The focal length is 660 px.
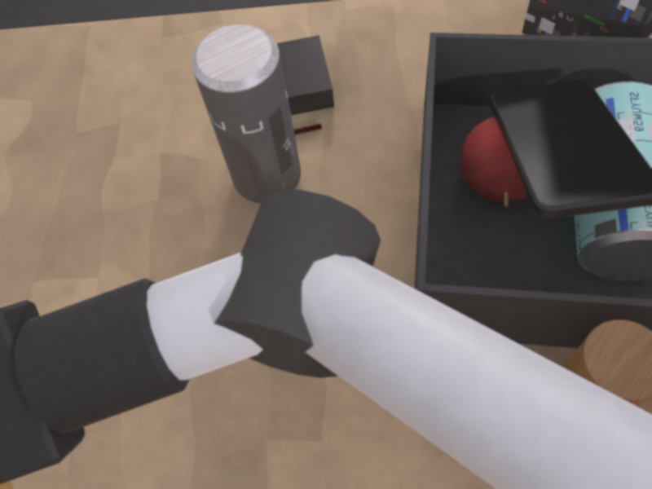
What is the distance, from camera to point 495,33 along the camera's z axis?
56.3cm

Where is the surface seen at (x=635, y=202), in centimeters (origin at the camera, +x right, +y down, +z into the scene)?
(16.3, -2.2, 34.8)

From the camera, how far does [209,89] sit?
0.388 m

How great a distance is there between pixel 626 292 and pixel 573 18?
22.1 centimetres

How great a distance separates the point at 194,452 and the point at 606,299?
0.264 m

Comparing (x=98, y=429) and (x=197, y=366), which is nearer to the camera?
(x=197, y=366)

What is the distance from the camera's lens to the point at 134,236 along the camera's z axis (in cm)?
49.4

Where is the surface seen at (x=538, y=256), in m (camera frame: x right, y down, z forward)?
(0.148, 0.008, 0.460)

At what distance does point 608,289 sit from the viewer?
444mm

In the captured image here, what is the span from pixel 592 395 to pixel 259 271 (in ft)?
0.496

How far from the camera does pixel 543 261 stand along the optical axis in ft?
1.501

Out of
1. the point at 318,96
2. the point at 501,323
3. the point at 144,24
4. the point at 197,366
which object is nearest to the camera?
the point at 197,366

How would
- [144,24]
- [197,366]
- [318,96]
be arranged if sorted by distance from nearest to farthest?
[197,366]
[318,96]
[144,24]

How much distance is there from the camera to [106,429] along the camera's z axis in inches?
16.83

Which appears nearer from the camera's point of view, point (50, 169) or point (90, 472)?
point (90, 472)

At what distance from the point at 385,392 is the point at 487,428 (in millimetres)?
47

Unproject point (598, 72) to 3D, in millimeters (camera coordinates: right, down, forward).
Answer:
(198, -125, 478)

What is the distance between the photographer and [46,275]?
1.588 feet

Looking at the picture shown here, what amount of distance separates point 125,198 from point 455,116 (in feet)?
0.873

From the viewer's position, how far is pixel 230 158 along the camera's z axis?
45.3 centimetres

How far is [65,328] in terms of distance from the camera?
31.3cm

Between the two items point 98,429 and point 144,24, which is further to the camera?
point 144,24

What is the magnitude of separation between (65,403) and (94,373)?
21 millimetres
